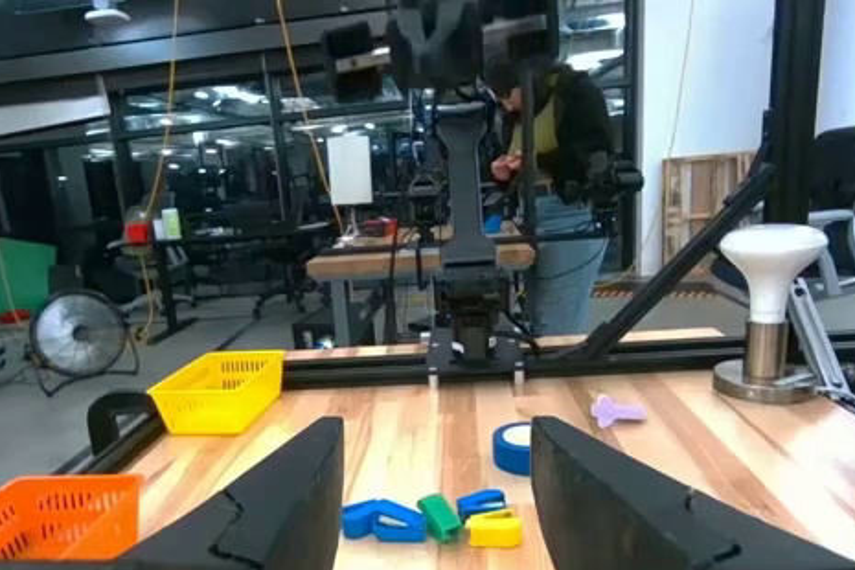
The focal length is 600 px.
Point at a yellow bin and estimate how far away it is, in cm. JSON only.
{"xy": [221, 392], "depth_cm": 65.4}
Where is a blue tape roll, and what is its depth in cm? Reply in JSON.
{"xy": [512, 453], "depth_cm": 52.7}
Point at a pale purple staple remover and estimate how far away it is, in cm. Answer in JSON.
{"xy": [609, 412], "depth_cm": 61.9}
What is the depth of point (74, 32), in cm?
452.2
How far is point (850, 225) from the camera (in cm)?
245.7
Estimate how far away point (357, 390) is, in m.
0.765
